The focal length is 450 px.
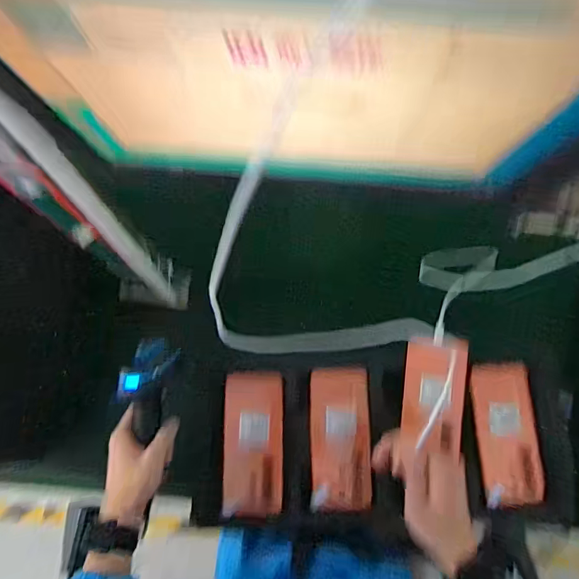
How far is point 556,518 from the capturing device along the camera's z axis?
29.10 inches

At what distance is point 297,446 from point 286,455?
0.019 m

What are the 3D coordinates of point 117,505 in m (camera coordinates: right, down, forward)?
(-0.187, 0.234, 0.493)

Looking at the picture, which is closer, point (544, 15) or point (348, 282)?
point (544, 15)

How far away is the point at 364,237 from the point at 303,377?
20.6cm

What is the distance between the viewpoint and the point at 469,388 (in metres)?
0.615

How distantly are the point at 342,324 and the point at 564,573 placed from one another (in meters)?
0.538

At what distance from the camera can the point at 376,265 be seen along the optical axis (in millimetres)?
605

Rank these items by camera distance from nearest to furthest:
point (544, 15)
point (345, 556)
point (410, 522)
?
point (544, 15), point (410, 522), point (345, 556)

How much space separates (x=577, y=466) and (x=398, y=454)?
470 mm

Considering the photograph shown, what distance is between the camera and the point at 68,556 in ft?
1.644

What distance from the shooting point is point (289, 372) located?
0.621 metres

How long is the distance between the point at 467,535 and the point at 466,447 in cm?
17.8

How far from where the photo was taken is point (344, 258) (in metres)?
0.606

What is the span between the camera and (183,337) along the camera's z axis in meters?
0.680

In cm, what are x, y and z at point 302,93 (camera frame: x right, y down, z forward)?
(0.8, -12.2, 28.2)

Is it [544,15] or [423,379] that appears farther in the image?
[423,379]

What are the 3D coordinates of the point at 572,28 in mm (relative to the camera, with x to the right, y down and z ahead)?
(140, -130, 225)

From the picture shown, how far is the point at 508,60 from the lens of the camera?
25.2 centimetres

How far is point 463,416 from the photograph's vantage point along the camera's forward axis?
60.3cm

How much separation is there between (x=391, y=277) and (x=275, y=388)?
217 mm

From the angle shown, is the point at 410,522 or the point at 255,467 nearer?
the point at 410,522

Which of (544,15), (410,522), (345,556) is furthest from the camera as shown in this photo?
(345,556)
